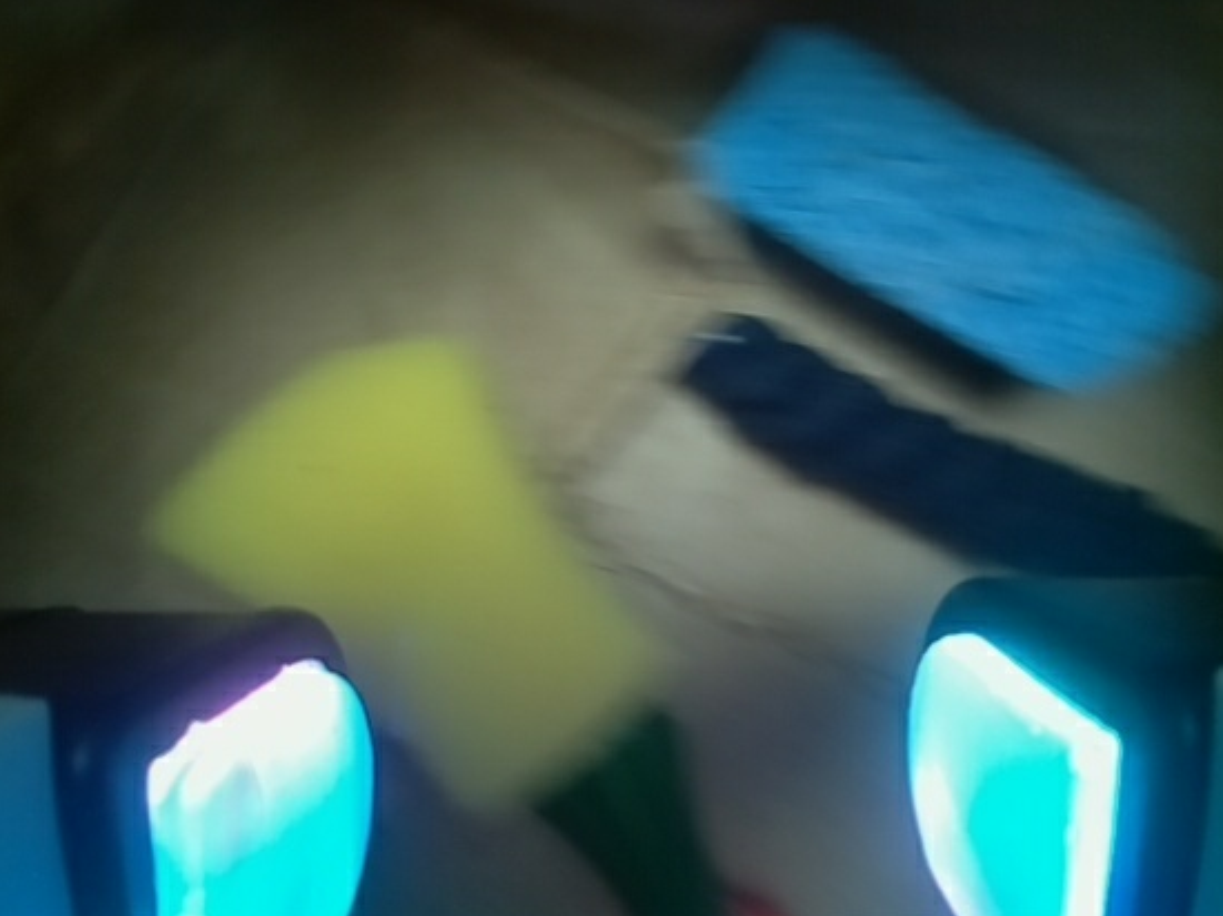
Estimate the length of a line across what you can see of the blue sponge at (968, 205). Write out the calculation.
Actual size: about 2.8 cm
Edges: (905, 311), (1011, 136)
Apparent size = sqrt((1011 - 905)^2 + (311 - 136)^2) = 205 px
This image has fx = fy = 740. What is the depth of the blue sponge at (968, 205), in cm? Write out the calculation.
Distance = focal length * actual size / apparent size = 740 * 2.8 / 205 = 10.1 cm
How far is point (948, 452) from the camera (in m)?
0.104
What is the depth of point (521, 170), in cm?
11.7
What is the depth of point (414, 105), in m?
0.119
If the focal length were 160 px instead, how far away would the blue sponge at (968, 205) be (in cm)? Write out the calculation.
Distance = focal length * actual size / apparent size = 160 * 2.8 / 205 = 2.2 cm
